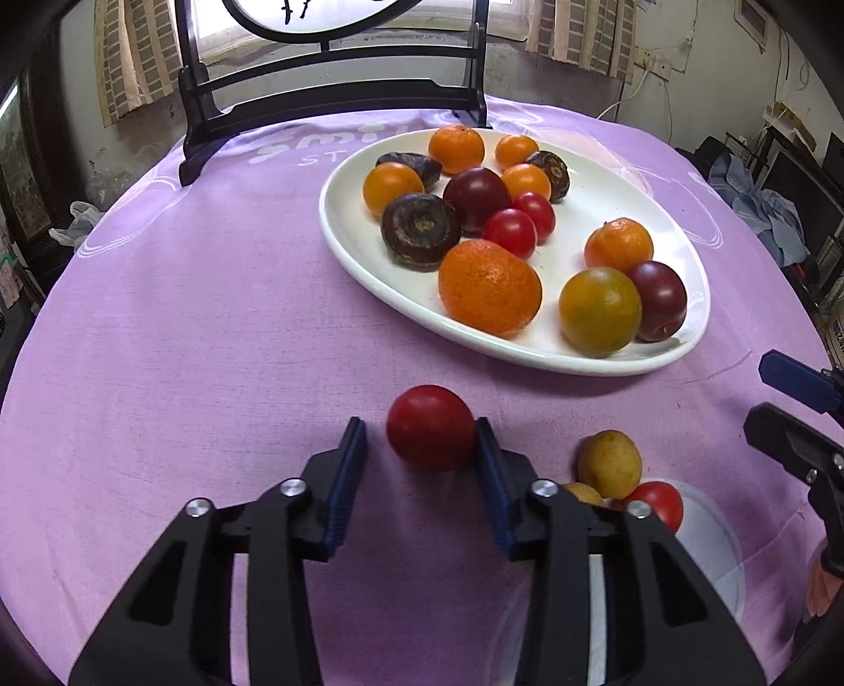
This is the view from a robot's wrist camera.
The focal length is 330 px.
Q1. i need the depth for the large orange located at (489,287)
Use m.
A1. 0.118m

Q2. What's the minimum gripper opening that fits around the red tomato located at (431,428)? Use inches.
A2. 1.2in

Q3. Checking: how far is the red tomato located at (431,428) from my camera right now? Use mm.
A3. 103mm

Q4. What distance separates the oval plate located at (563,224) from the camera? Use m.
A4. 0.204m

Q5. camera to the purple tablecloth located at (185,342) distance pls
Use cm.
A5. 14.4cm

